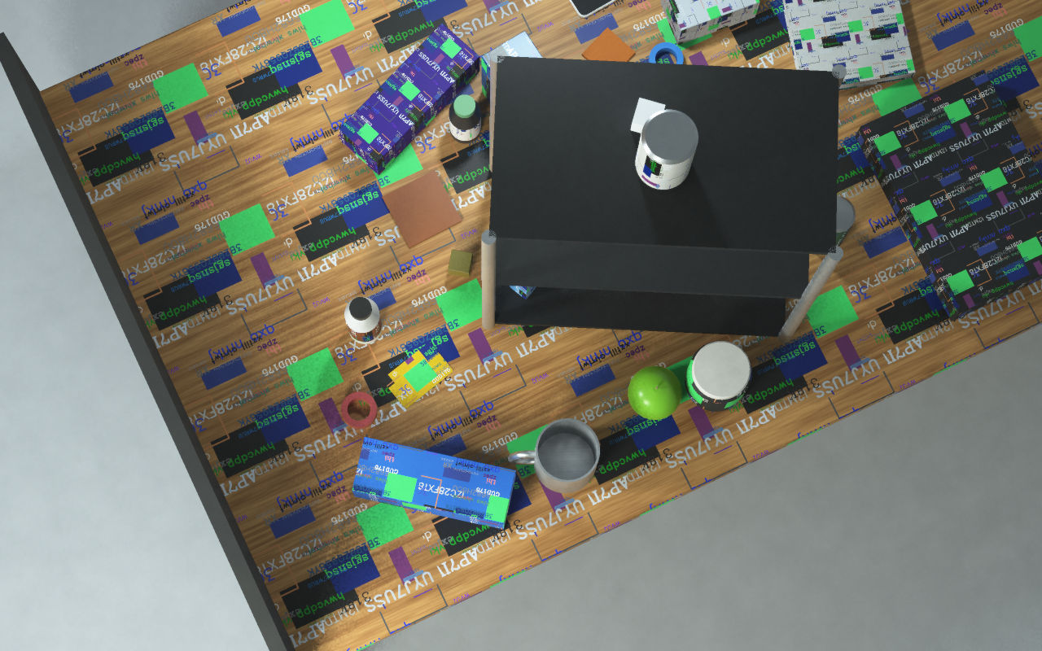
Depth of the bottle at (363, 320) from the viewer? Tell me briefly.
Measured from the camera, the bottle at (363, 320) is 3.2 metres away.
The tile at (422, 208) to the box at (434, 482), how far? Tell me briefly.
The distance from the tile at (422, 208) to the box at (434, 482) is 0.4 metres.
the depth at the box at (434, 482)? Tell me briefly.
From where the picture was taken, the box at (434, 482) is about 3.3 metres away.
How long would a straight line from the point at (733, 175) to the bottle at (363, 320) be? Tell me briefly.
The distance of the point at (733, 175) from the bottle at (363, 320) is about 0.6 metres.
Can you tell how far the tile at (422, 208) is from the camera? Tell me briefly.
From where the picture was taken, the tile at (422, 208) is about 3.4 metres away.
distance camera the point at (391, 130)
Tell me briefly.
The depth of the point at (391, 130) is 3.4 metres.
